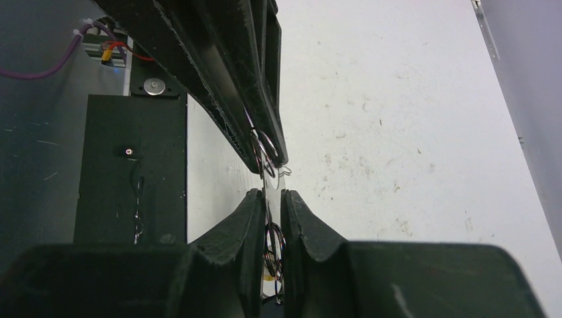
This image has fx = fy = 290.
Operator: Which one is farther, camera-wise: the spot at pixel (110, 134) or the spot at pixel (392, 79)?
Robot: the spot at pixel (392, 79)
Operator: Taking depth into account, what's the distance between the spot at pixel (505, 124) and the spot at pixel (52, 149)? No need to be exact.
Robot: ~33 in
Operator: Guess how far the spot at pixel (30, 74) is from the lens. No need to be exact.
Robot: ~15 in
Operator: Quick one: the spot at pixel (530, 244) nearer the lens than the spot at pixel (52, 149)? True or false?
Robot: false
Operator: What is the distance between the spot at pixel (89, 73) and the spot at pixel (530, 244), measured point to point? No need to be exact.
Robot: ~33 in
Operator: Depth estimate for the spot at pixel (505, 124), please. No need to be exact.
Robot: ~25 in
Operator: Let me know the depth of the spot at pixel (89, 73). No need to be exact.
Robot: ~16 in
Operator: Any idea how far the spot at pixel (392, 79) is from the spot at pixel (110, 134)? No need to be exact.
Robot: ~20 in
